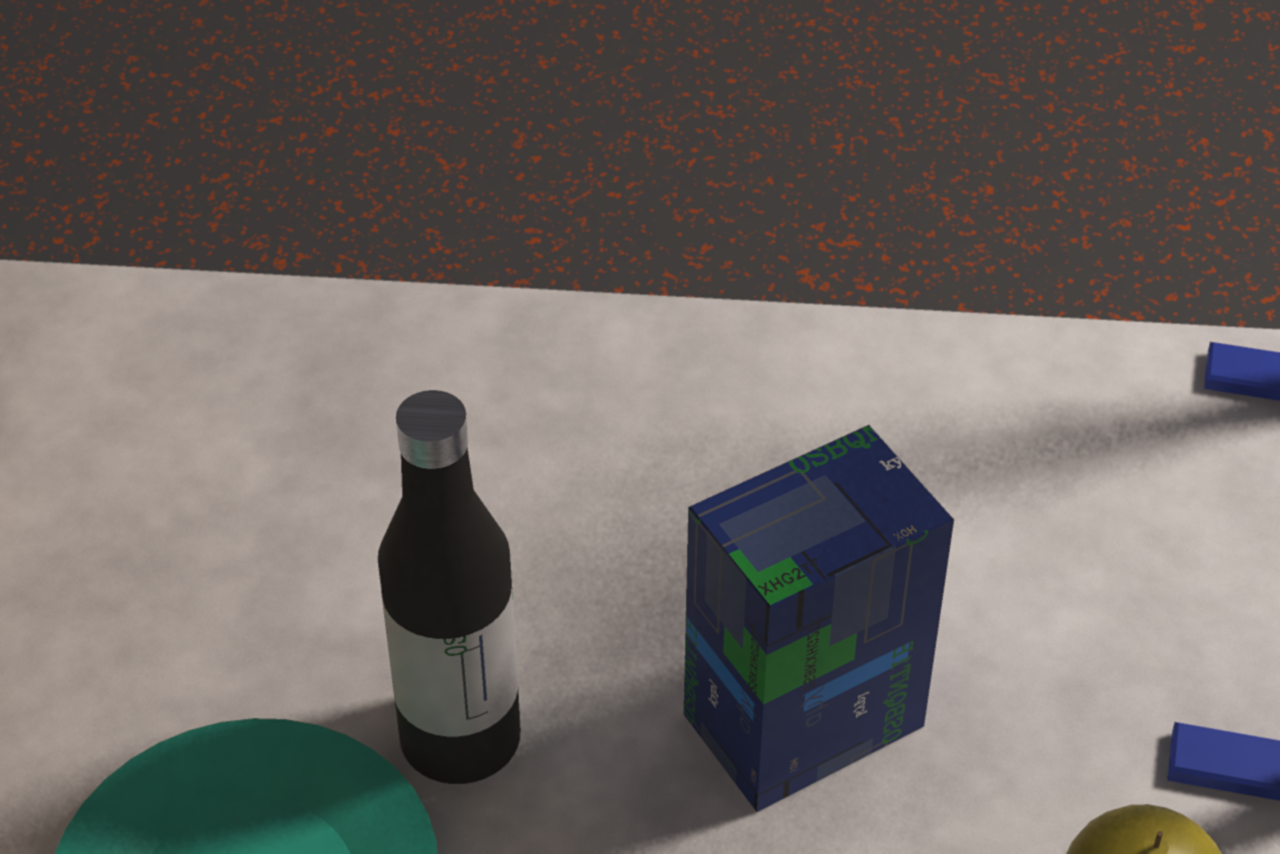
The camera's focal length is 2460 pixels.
camera-nearest of the box near <813, 614> and pixel <971, 434>: The box near <813, 614>.
pixel <1174, 725> vs pixel <263, 28> nearer: Pixel <1174, 725>.
line length the box near <813, 614> to the bottle near <448, 604>: 0.16 m.
lens-to-bottle near <448, 604> distance: 1.09 m.
camera-to-pixel <1261, 602> distance: 1.27 m.
